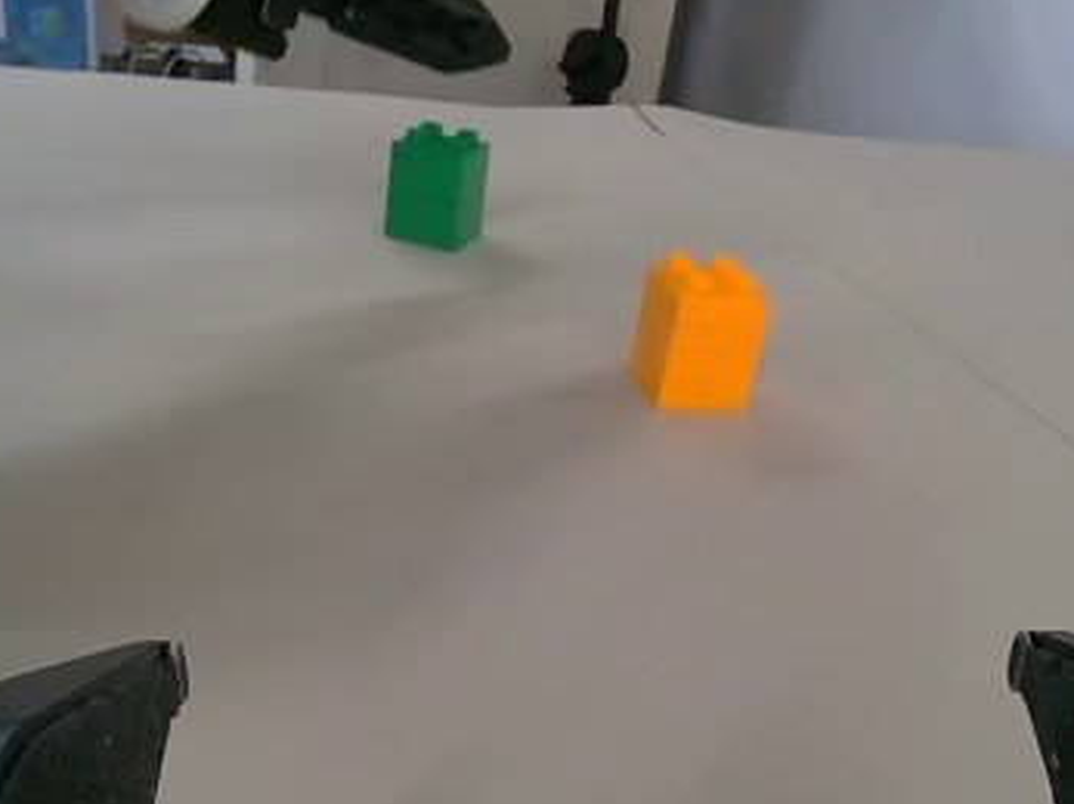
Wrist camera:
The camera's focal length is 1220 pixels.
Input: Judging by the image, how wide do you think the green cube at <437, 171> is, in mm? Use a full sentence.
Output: Side to side, the width of the green cube at <437, 171> is about 38mm.
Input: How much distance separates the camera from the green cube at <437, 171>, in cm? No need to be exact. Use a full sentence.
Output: The distance from the camera to the green cube at <437, 171> is 48cm.
